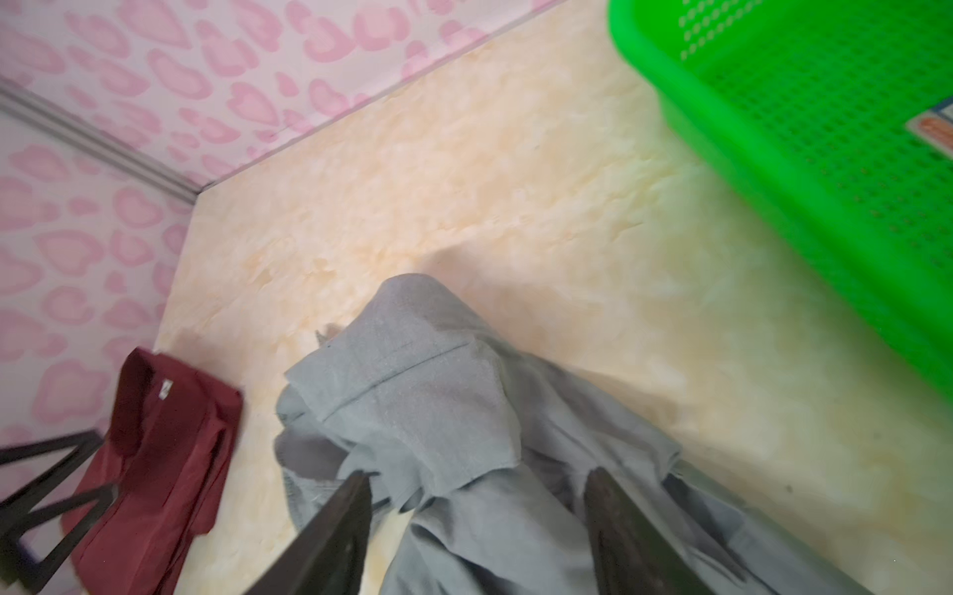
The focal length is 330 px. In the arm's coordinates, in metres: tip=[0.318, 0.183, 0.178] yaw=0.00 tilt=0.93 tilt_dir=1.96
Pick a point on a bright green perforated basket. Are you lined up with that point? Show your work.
Bright green perforated basket: at (825, 154)
Where the gripper would land if lowered vertically: (571, 459)
Offset right in the picture ≈ 0.180 m
Offset up in the picture ≈ 0.174 m
Picture right, in the arm's axes = (cos(yaw), sin(yaw)) = (cos(0.00), sin(0.00)) = (1.000, 0.000)
Picture up, in the arm's axes = (-sin(yaw), cos(yaw)) = (0.000, 1.000)
Move = offset right × picture right + offset up × picture up = 0.180 × (1.000, 0.000) + 0.174 × (0.000, 1.000) = (0.180, 0.174) m
Goal = tip + move = (0.318, 0.183) + (0.180, 0.174) = (0.498, 0.357) m
Distance to move = √(0.180² + 0.174²) = 0.250 m
Lined up (within 0.02 m)? 0.250 ≥ 0.02, so no
